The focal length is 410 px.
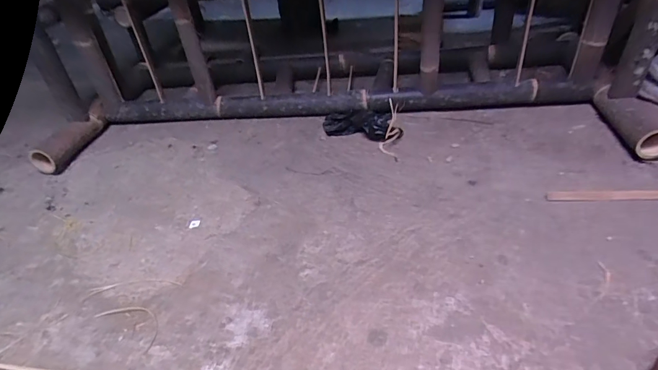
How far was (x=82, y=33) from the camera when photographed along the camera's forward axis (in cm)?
125.9

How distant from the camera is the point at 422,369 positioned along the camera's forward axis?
0.66 metres

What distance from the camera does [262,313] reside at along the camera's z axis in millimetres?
775

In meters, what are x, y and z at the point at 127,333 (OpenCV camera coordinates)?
(-0.379, 0.281, 0.770)

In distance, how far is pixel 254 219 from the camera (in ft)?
3.29

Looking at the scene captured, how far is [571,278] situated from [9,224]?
52.48 inches

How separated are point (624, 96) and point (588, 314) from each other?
71.2cm

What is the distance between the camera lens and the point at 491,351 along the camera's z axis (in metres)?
0.68

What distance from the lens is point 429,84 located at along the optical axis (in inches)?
50.43

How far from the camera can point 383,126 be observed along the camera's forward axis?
119.0cm

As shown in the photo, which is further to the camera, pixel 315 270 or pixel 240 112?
pixel 240 112

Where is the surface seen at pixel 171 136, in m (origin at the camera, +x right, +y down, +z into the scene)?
(-0.506, -0.157, 1.317)

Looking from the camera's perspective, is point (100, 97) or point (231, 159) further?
point (100, 97)

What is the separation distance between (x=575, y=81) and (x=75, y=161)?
1582 mm

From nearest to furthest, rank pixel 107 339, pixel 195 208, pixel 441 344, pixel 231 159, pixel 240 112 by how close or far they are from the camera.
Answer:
pixel 441 344 < pixel 107 339 < pixel 195 208 < pixel 231 159 < pixel 240 112

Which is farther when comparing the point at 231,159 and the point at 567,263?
the point at 231,159

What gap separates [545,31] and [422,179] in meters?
1.11

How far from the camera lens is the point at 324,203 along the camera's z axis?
40.47 inches

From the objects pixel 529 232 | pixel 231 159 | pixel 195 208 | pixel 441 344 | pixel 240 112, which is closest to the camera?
pixel 441 344

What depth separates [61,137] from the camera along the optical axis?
49.27 inches

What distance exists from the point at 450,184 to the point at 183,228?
26.51 inches

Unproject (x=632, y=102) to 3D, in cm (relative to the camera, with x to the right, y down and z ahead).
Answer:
(82.8, -22.5, 111.4)

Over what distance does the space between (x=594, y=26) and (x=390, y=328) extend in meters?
1.09
